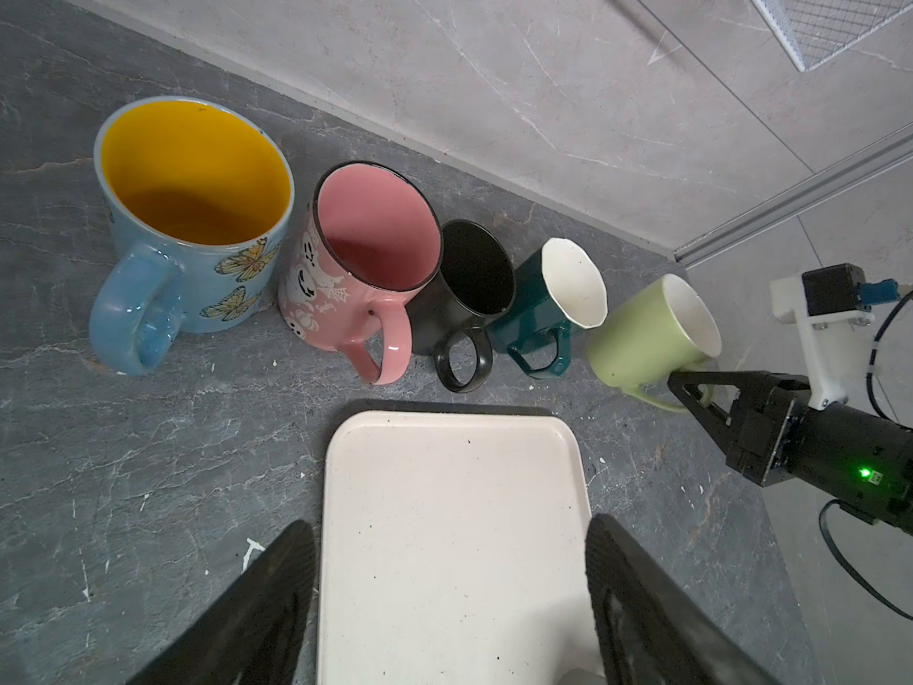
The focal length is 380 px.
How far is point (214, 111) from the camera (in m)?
0.208
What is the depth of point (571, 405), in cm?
45.2
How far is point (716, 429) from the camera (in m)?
0.309
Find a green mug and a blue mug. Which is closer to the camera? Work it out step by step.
Green mug: at (634, 338), depth ≈ 37.3 cm
Blue mug: at (229, 289), depth ≈ 21.9 cm
Comparison: 21.9 < 37.3
Answer: blue mug
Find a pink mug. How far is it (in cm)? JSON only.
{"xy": [306, 283], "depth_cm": 24.6}
